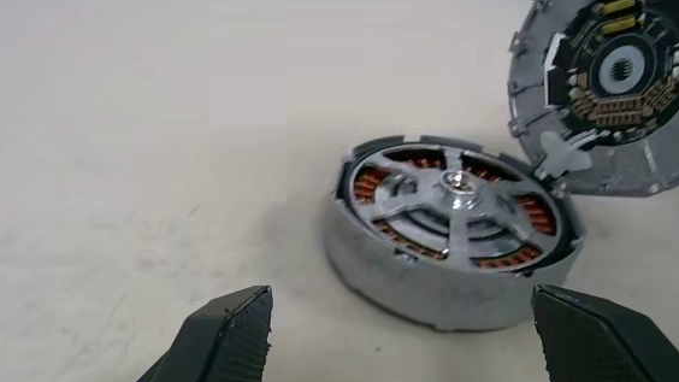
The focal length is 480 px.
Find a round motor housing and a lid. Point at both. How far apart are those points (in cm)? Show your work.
Round motor housing: at (444, 231), depth ≈ 17.1 cm
Lid: at (630, 66), depth ≈ 16.5 cm
Offset across the image ≈ 8.7 cm
Depth offset = 17.1 − 16.5 = 0.6 cm
Straight-line distance = √(offset across the image² + depth offset²) = √(8.7² + 0.6²) = 8.7 cm
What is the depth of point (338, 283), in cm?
17.3
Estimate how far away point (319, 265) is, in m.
0.179
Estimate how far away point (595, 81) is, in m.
0.175
